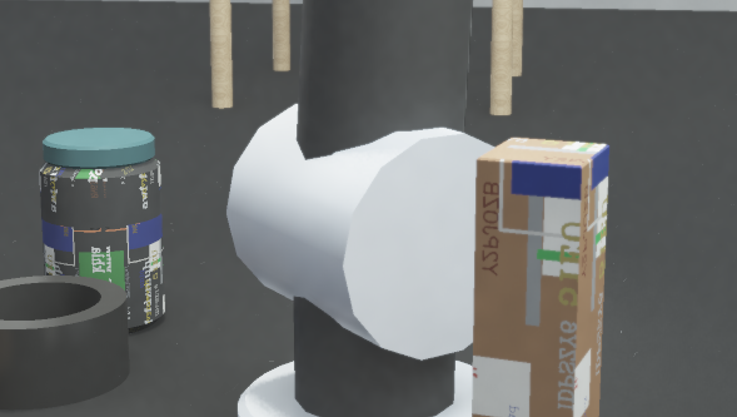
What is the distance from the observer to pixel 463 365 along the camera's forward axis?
0.73 m

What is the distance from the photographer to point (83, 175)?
0.85 meters

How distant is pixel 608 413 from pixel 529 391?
263 millimetres

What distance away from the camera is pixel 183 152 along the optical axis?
1.49 metres

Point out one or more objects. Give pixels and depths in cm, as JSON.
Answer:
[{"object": "jar", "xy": [105, 214], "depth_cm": 85.7}]

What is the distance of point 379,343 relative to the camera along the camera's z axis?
607mm

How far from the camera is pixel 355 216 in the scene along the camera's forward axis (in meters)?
0.59

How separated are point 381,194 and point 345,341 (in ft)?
0.28

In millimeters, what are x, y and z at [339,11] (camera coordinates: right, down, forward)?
(-13, -91, 608)

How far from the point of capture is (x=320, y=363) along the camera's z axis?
0.65 m

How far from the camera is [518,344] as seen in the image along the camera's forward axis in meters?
0.50

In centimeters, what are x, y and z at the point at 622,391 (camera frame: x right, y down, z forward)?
(15.1, 10.9, 78.2)

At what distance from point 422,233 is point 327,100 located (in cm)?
7.7

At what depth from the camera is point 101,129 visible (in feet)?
2.98
